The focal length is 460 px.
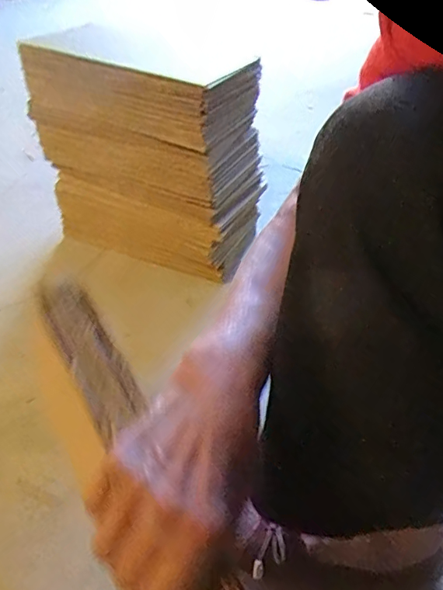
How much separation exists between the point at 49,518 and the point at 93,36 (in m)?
0.616

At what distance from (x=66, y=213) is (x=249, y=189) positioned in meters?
0.300

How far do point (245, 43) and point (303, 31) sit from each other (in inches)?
6.12

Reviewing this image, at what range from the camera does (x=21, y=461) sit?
52.3 centimetres

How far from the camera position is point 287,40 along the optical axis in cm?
91.2

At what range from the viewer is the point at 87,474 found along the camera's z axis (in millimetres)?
525

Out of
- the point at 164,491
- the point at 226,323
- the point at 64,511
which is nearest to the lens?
the point at 164,491

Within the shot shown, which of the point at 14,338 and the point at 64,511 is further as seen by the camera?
the point at 14,338

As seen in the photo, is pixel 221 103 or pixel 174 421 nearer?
pixel 174 421

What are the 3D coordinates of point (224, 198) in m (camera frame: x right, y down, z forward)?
(0.005, -0.139, 0.661)

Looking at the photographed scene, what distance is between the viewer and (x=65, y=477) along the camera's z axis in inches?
20.46

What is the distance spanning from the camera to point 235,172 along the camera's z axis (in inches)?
26.53

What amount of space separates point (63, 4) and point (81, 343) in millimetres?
532

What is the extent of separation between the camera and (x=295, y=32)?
914mm

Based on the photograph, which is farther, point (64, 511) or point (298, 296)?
point (64, 511)

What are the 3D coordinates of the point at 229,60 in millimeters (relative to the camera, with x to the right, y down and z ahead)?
(15, -422, 829)

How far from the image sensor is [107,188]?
67.5 cm

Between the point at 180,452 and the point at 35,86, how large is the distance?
1.876 ft

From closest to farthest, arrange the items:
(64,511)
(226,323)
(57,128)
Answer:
1. (226,323)
2. (64,511)
3. (57,128)

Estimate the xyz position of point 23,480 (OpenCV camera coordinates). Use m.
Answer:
(-0.219, 0.206, 0.511)

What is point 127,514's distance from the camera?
0.234m

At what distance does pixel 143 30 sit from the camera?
2.306 feet

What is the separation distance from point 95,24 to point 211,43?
22.4 cm
